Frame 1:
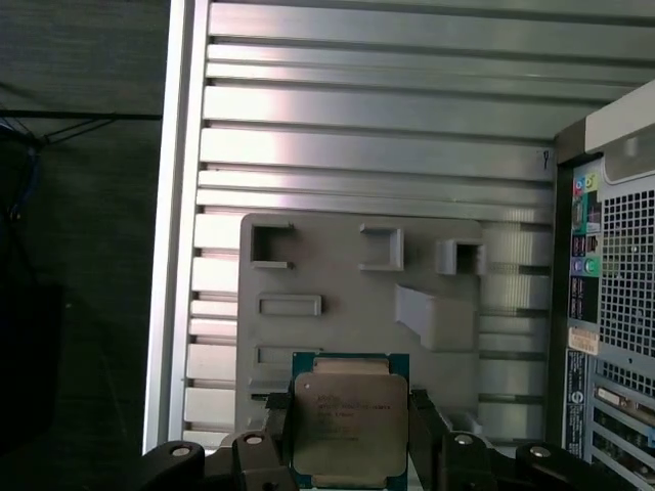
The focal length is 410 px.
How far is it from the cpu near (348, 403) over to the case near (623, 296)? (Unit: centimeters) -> 24.9 cm
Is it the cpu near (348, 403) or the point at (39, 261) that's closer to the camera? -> The cpu near (348, 403)
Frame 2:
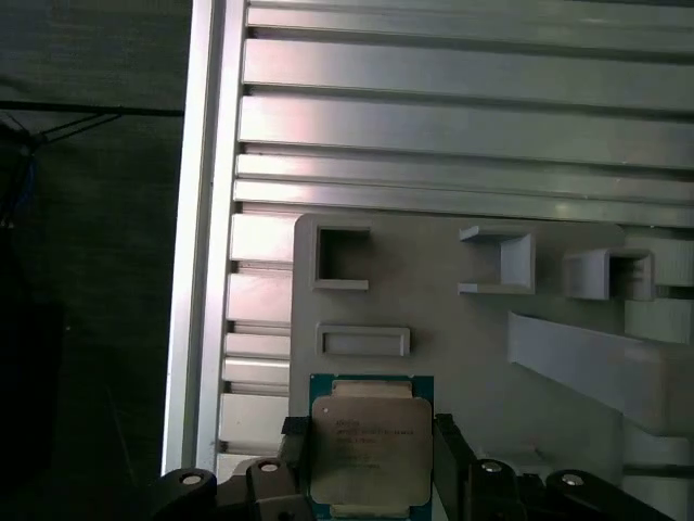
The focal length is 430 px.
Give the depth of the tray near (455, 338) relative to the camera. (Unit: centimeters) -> 27.8 cm
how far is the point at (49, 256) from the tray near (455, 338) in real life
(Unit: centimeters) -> 123.0 cm
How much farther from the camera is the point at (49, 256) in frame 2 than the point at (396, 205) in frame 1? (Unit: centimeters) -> 77.3 cm
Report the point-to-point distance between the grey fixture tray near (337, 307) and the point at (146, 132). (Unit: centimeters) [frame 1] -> 112.8 cm
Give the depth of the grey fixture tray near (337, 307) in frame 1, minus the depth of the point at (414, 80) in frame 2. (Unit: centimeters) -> 7.5 cm
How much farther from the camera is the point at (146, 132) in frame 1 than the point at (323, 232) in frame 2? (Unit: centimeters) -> 99.5 cm
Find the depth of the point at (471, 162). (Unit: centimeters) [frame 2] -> 29.0 cm
